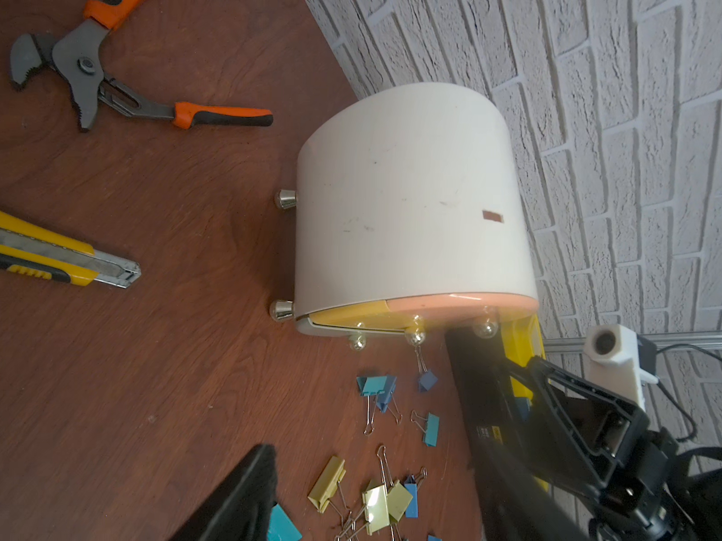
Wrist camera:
In camera coordinates, the surface at (414, 432) has a depth of 20.6 in.
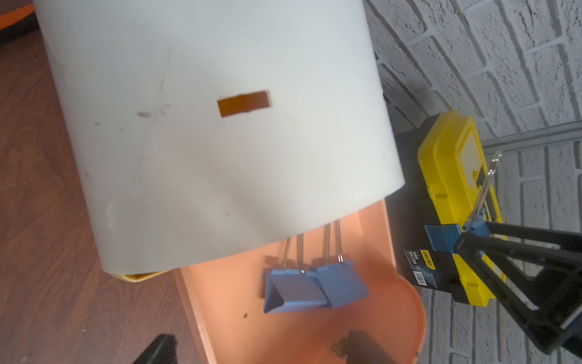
In camera coordinates, the surface at (297, 61) has a depth of 4.9 in.
